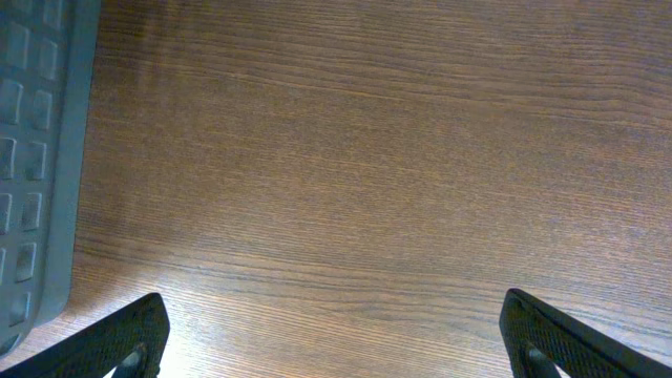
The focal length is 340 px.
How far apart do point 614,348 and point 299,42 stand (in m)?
0.273

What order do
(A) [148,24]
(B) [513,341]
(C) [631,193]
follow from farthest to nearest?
1. (A) [148,24]
2. (C) [631,193]
3. (B) [513,341]

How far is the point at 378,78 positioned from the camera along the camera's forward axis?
0.878 ft

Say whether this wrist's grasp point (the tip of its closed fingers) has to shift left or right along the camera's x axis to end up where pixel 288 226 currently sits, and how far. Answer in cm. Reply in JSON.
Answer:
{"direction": "left", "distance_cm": 3.8}

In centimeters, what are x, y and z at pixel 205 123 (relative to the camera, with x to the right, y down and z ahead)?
(-11.0, -5.5, 28.5)

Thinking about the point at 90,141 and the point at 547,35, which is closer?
the point at 547,35

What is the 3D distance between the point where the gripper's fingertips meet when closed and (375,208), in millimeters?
174

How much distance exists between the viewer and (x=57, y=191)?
0.265 meters

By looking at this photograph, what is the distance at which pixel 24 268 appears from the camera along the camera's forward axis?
243 mm

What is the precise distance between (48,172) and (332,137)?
216 mm

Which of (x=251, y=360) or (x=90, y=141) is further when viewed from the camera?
(x=90, y=141)

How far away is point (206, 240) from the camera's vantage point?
282 millimetres

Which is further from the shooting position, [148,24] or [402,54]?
[148,24]

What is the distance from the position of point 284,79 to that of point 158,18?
12.7 centimetres

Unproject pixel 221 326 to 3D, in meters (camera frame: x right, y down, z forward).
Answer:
(-0.096, 0.112, 0.279)

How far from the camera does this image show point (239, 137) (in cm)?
28.0

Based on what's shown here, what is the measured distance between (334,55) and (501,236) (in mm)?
190

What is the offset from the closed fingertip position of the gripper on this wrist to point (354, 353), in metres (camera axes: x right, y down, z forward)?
(0.014, 0.094, 0.170)

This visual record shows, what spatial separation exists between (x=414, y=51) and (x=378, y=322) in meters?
0.212

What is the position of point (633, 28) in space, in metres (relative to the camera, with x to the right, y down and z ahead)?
(0.215, -0.116, 0.245)

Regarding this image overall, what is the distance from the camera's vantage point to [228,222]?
280 millimetres

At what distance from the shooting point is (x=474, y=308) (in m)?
0.254

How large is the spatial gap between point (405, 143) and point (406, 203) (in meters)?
0.046

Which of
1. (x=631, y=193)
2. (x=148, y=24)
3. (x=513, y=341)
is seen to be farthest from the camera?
(x=148, y=24)

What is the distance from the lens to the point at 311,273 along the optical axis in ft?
0.888

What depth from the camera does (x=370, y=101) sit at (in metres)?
0.268

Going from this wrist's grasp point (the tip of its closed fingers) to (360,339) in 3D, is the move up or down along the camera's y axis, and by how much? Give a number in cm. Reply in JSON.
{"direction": "down", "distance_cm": 8.3}
